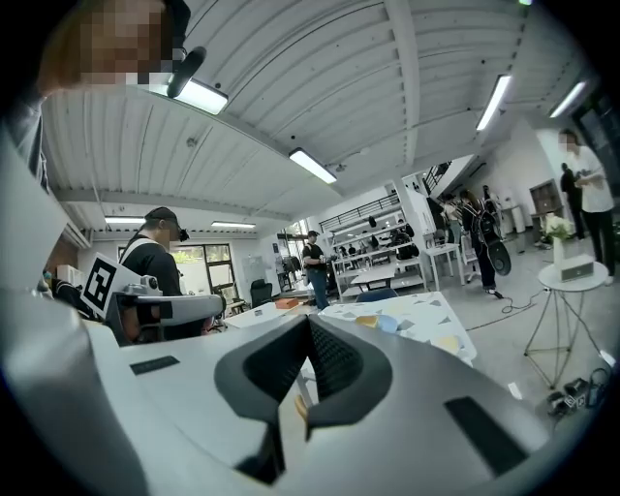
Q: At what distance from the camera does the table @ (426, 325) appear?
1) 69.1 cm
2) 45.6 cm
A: 2) 45.6 cm
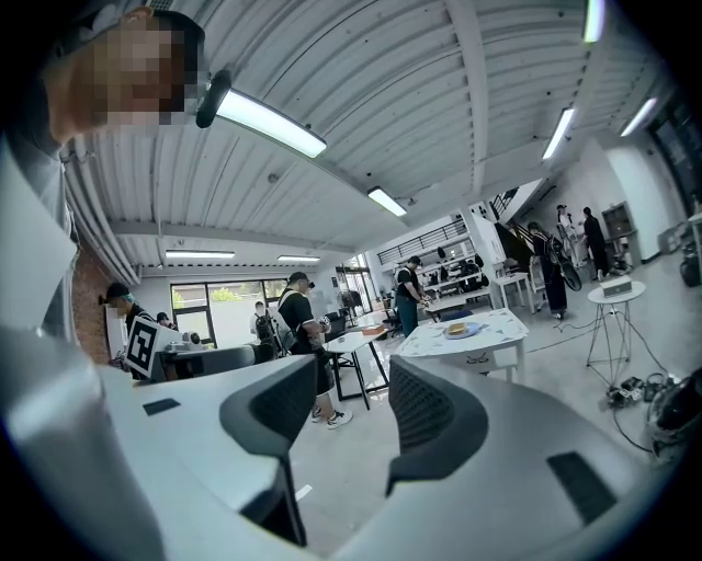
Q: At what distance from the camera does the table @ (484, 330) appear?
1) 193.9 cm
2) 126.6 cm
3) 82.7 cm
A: 3) 82.7 cm
